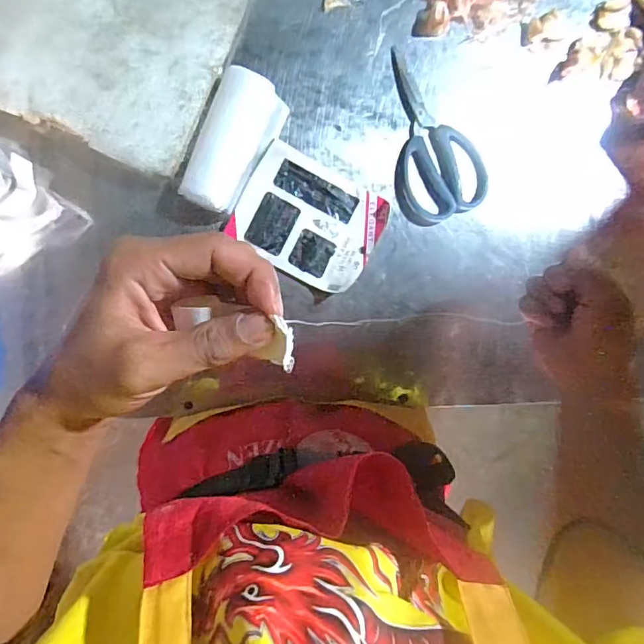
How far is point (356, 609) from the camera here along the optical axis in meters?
0.225

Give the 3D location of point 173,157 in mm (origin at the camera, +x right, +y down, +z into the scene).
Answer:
(-152, -169, 502)

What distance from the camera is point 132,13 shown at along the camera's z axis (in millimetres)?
491

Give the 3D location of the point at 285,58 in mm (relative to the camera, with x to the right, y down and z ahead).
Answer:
(-39, -281, 523)

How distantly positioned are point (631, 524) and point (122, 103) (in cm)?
59.6

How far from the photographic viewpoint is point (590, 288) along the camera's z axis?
410 millimetres

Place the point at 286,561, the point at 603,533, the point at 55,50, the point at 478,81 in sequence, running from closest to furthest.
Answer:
the point at 286,561
the point at 603,533
the point at 55,50
the point at 478,81

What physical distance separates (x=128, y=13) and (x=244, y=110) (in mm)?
146

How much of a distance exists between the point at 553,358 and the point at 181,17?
1.611 ft

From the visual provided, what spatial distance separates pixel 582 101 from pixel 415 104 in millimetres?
196

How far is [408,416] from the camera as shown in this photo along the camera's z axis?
58.3 centimetres

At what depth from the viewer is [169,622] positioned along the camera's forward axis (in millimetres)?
241

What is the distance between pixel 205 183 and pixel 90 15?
0.638ft

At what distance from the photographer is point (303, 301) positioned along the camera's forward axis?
54.0cm

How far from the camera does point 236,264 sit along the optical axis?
22.4cm

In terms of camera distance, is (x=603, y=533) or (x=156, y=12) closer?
(x=603, y=533)

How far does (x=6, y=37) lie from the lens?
0.466 m

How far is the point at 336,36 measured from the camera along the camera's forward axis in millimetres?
517

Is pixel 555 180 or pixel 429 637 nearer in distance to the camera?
pixel 429 637

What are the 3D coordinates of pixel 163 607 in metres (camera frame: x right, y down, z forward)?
(-0.080, 0.144, 0.247)

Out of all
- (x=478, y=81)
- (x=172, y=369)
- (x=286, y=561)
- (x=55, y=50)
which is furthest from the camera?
(x=478, y=81)

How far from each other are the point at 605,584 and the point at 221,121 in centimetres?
55.4
